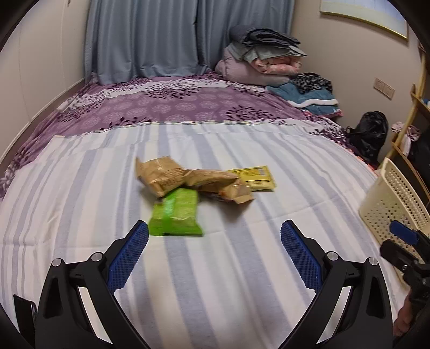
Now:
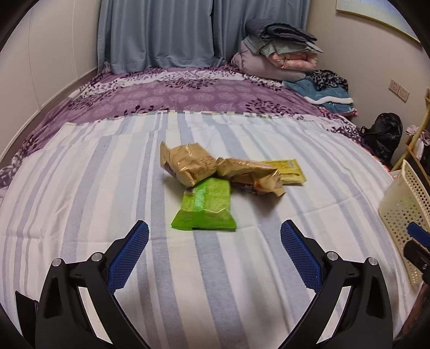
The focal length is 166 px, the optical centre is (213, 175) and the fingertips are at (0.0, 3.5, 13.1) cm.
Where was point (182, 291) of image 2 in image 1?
[154, 290]
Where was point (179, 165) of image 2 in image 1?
[150, 178]
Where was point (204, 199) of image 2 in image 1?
[173, 208]
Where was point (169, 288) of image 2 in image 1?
[144, 287]
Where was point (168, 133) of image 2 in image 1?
[147, 146]
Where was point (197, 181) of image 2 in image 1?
[166, 192]
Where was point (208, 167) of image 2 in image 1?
[176, 178]
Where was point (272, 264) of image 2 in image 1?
[237, 267]
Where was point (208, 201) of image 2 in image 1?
[176, 209]
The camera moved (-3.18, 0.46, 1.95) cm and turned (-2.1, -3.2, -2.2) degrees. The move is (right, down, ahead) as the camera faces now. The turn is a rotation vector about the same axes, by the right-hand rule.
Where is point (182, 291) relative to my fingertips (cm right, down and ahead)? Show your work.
In image 1: (154, 290)
Lens distortion: too large to triangulate
Depth: about 13.7 cm
Right of the camera: about -3.2 cm
Down from the camera: about 11.9 cm
Offset = (right, down, depth) - fingertips = (-3.2, 11.9, 13.7) - (0.0, 3.5, 13.1) = (-3.2, 8.4, 0.6) cm
Would the fingertips close on that exact spot? no
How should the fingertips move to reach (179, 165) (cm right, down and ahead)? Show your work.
In image 1: (150, 178)
Lens distortion: too large to triangulate
Depth: about 19.0 cm
Right of the camera = (x - centre x) * depth / focal length = (179 - 213) * 19.0 / 166 = -3.9 cm
Down from the camera = (y - centre y) * depth / focal length = (165 - 175) * 19.0 / 166 = -1.1 cm
Offset = (right, down, depth) - fingertips = (-3.9, -1.1, 19.0) - (0.0, 3.5, 13.1) = (-3.9, -4.6, 5.9) cm
Would the fingertips close on that exact spot? no
